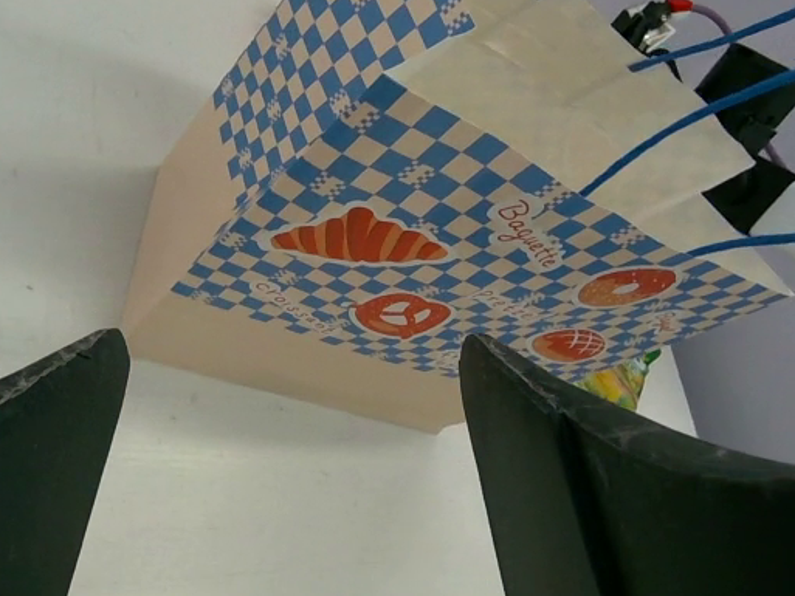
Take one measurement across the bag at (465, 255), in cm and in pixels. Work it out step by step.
Physical size ≈ 29.9 cm
Opposite edges: (224, 78), (613, 365)
Size in the image = √((613 - 224)² + (365 - 78)²) = 483 px
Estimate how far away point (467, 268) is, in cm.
27.5
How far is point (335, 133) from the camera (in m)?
0.208
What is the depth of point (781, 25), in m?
0.780
